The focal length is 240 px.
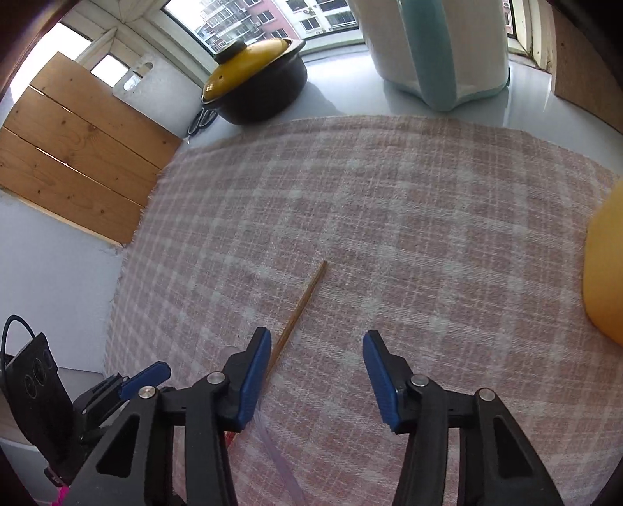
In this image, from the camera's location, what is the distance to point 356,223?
183 mm

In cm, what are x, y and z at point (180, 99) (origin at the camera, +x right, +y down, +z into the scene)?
(-30.6, -39.2, 38.0)

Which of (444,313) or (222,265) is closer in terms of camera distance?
(444,313)

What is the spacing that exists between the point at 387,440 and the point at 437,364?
2.46 inches

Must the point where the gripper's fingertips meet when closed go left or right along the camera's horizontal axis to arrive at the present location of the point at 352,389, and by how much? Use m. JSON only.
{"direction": "right", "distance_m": 0.026}

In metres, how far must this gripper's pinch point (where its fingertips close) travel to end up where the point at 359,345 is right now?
0.04

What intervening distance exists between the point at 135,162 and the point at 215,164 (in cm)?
24.4

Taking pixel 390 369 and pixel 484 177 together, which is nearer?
pixel 390 369

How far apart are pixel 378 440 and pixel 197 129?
58.3cm

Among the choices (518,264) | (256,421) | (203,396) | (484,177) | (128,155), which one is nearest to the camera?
(203,396)

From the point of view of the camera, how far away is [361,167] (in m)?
0.20

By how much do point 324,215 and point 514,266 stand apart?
15.5cm

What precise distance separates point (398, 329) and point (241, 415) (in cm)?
11.5

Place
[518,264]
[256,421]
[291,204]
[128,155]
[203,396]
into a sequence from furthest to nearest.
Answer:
[128,155], [291,204], [256,421], [518,264], [203,396]

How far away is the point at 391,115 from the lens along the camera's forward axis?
197 millimetres

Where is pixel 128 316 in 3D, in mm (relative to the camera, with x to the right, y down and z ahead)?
(-323, 81, 322)

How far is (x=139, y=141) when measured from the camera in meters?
0.35

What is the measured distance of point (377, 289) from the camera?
161 millimetres

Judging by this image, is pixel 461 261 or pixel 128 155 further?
pixel 128 155

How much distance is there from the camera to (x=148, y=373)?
159mm

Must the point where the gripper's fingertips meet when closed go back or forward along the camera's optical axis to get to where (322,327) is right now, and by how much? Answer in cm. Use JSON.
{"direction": "forward", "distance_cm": 4.3}

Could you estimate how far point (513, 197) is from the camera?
0.421ft

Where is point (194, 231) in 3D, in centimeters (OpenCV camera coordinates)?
(-15.3, -5.1, 27.9)

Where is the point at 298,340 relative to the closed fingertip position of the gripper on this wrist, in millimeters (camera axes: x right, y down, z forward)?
(-12, 17, 48)

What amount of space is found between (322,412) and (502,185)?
0.22 meters

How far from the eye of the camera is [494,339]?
0.12 metres

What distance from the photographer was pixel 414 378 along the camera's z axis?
0.07 meters
